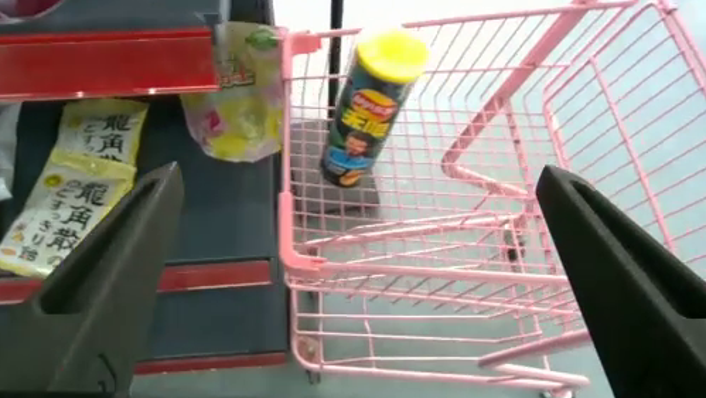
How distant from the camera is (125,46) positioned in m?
0.26

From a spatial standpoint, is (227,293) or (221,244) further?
(227,293)

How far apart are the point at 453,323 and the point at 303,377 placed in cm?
37.7

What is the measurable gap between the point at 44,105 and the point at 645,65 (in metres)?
1.75

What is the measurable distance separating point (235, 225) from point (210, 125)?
148 millimetres

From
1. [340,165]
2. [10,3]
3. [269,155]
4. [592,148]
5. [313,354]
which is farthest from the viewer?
[592,148]

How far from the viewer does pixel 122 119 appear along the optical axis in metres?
0.69

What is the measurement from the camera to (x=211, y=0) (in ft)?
0.89

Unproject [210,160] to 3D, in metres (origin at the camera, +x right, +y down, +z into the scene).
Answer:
(-0.218, -0.058, 0.691)

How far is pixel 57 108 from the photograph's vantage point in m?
0.71

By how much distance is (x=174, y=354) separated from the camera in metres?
0.92

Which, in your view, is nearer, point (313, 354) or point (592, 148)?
point (313, 354)

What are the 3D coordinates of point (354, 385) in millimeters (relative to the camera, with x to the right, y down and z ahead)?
(2, 425, 1059)

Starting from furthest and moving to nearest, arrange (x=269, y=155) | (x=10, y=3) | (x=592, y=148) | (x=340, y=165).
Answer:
(x=592, y=148)
(x=269, y=155)
(x=340, y=165)
(x=10, y=3)

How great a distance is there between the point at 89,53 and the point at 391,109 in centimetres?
27.5

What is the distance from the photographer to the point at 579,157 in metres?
1.41

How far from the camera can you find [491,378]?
102.1cm

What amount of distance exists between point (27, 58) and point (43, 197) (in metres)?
0.44

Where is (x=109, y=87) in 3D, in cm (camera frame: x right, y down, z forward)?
(-15.3, -7.0, 28.0)

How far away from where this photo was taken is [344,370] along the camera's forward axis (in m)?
0.95

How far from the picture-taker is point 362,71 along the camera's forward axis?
42.7cm

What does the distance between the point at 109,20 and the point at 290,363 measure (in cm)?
93.6

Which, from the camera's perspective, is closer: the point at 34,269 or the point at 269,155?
the point at 34,269
